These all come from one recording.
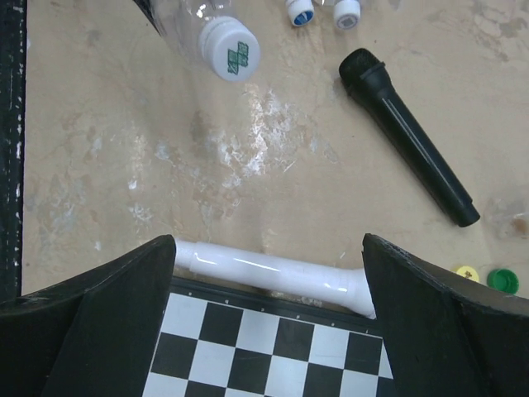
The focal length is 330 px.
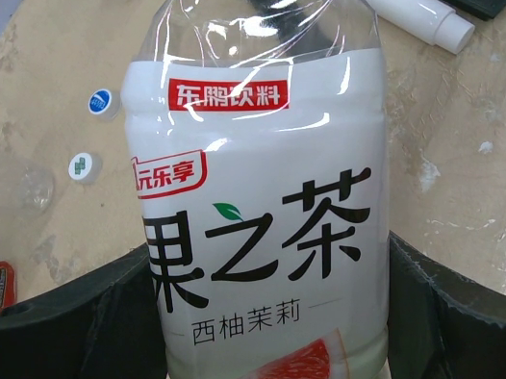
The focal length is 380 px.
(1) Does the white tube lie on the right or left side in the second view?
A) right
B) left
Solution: A
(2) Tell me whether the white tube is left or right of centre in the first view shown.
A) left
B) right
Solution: B
